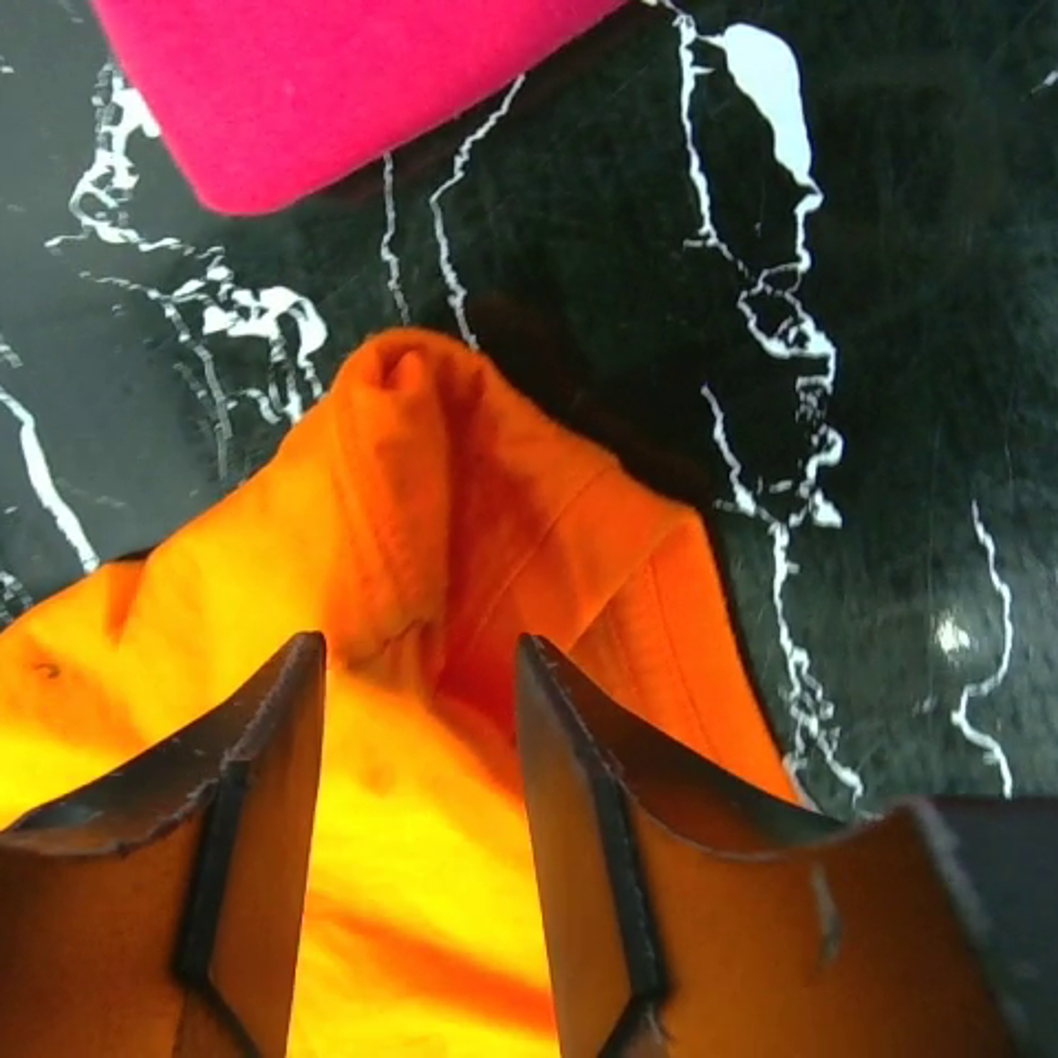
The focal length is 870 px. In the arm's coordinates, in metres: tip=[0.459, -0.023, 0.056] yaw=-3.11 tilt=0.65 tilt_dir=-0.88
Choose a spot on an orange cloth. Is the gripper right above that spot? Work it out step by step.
Orange cloth: pixel (426, 523)
Going straight down, the gripper lands at: (483, 583)
Offset right in the picture ≈ -0.010 m
Offset up in the picture ≈ 0.014 m
Picture right, in the arm's axes = (cos(yaw), sin(yaw)) = (cos(-3.11), sin(-3.11)) = (-1.000, -0.032)
Picture up, in the arm's axes = (-sin(yaw), cos(yaw)) = (0.032, -1.000)
Move = offset right × picture right + offset up × picture up = -0.010 × (-1.000, -0.032) + 0.014 × (0.032, -1.000) = (0.010, -0.014) m
Goal = tip + move = (0.459, -0.023) + (0.010, -0.014) = (0.469, -0.037) m
Distance to move = √(0.010² + (-0.014)²) = 0.017 m
Lined up (within 0.02 m)? 0.017 < 0.02, so yes
